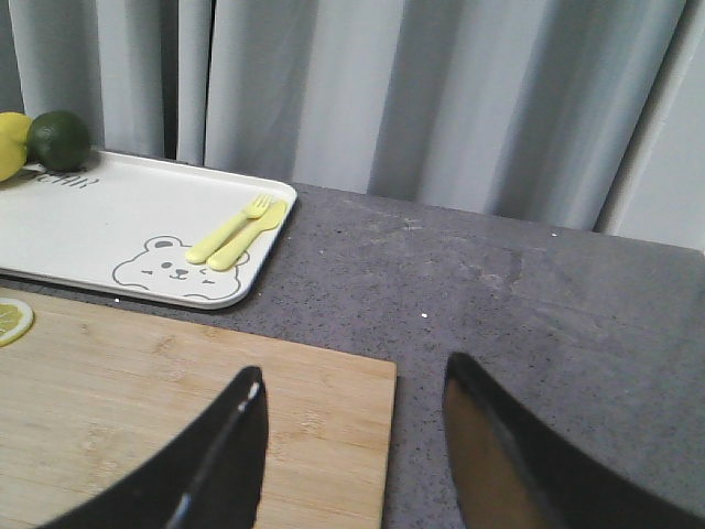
**If you measured from the camera, would the spot at (x=595, y=363) or the spot at (x=659, y=192) be closer?**
The spot at (x=595, y=363), by the look of it.

**The spot at (x=658, y=52) is how far from the camera (inches)?**
I'd estimate 24.1 inches.

**Say whether the spot at (x=182, y=389) is located less than 28 inches from the camera that shot this. (yes/no)**
yes

